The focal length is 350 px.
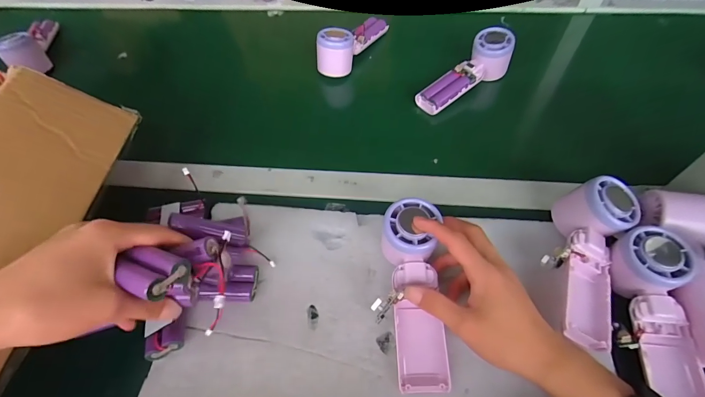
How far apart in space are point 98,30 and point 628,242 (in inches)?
53.31

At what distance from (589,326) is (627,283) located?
0.200ft

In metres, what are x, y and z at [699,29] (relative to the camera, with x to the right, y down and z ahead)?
(0.584, -0.285, 0.584)

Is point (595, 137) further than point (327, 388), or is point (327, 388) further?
point (595, 137)

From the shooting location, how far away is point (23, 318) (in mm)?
196

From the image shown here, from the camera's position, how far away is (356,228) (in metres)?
0.384

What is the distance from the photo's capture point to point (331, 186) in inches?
16.94

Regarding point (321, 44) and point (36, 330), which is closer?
point (36, 330)

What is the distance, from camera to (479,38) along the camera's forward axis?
507mm

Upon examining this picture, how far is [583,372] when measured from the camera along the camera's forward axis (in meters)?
0.254

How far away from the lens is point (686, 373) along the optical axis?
290mm

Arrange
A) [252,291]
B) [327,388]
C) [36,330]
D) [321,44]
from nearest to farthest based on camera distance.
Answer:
[36,330]
[327,388]
[252,291]
[321,44]

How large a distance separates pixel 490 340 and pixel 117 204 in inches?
17.70

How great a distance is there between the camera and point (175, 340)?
31.3cm

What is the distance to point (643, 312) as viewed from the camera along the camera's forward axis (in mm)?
301

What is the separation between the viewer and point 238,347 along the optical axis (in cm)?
31.7

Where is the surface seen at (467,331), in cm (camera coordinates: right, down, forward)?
(9.3, 10.7, 28.0)

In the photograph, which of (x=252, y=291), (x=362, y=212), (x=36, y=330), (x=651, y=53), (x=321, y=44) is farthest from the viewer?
(x=651, y=53)

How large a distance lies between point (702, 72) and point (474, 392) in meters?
0.596

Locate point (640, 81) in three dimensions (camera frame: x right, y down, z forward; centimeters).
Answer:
(50.5, -20.6, 60.9)

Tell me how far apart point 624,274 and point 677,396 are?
0.343 ft

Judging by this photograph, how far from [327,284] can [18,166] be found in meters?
0.281

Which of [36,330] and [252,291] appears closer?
[36,330]
